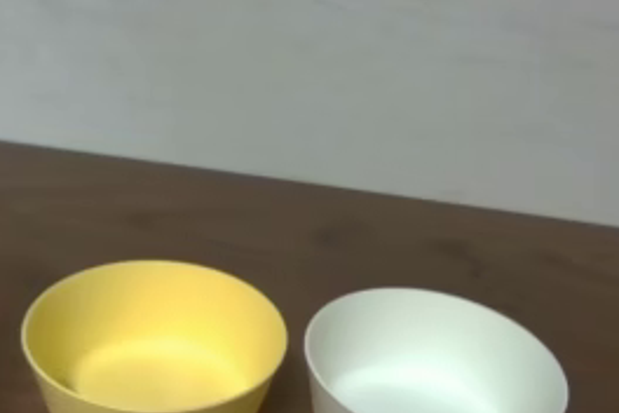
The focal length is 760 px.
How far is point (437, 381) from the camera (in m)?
0.38
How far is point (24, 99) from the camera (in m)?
0.58
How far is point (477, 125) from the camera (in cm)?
53.4
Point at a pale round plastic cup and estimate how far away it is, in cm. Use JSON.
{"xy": [437, 381], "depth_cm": 38.3}
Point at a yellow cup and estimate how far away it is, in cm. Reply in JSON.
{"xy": [155, 339], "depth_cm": 38.8}
